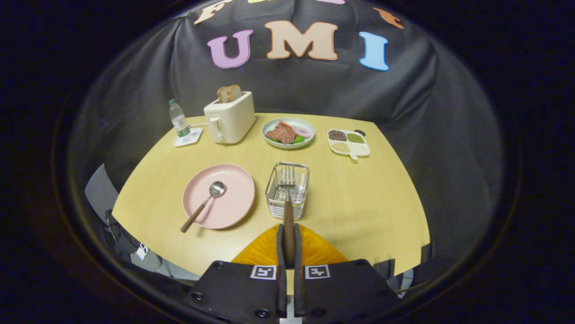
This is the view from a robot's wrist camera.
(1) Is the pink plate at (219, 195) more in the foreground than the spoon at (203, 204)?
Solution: Nope.
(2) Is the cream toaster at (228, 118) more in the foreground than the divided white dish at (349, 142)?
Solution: Yep.
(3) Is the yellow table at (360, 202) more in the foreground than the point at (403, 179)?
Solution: Yep.
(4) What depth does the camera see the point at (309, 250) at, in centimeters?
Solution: Roughly 9.0cm.
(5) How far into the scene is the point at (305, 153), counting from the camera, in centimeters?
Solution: Roughly 48.6cm.
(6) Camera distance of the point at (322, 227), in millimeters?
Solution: Roughly 302mm.
